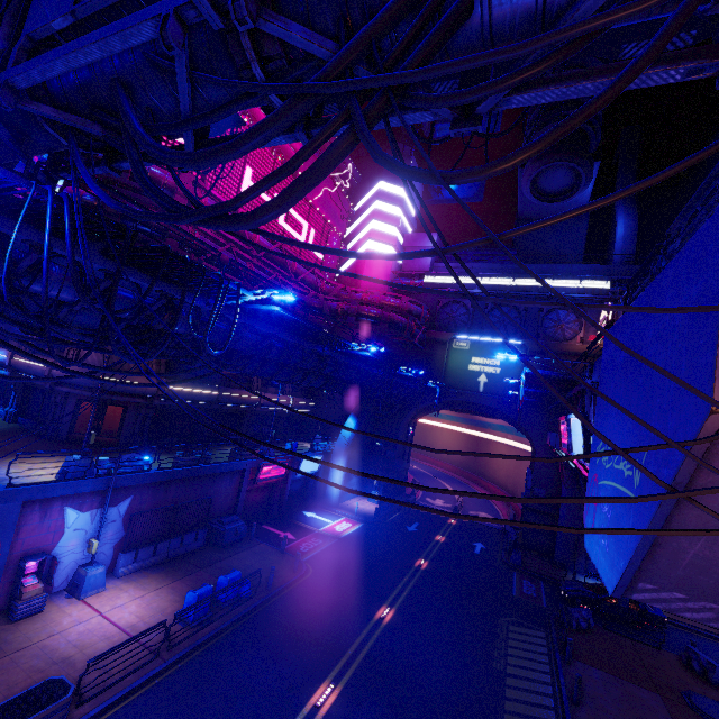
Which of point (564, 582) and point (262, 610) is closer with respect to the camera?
point (262, 610)

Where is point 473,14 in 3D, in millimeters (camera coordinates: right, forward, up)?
(1144, 3605, 3465)

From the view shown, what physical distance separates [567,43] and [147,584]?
21993 mm

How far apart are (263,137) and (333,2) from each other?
5.23ft

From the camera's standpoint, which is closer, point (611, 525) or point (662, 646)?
point (611, 525)

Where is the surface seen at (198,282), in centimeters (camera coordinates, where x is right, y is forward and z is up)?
(-438, 977, 209)

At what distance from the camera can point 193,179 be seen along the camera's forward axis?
2131cm

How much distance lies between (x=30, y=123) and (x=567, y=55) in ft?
30.4

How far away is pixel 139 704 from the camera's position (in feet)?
35.9

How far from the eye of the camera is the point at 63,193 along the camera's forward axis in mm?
5863

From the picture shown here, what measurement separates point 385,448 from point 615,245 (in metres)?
32.3

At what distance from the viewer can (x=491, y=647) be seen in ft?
55.8

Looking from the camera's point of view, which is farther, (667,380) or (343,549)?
(343,549)

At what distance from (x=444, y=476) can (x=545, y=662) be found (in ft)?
147

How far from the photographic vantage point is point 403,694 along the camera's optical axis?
43.4ft

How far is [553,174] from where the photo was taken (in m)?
33.2

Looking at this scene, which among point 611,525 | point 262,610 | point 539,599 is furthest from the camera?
point 539,599

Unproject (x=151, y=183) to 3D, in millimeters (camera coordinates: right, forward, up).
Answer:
(-2978, 5137, 2512)

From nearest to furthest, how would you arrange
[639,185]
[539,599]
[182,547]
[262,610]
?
[639,185] < [262,610] < [182,547] < [539,599]

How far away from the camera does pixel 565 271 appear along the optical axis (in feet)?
124

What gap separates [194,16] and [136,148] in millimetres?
2244

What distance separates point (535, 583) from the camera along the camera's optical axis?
2508 centimetres

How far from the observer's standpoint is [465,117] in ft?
14.5
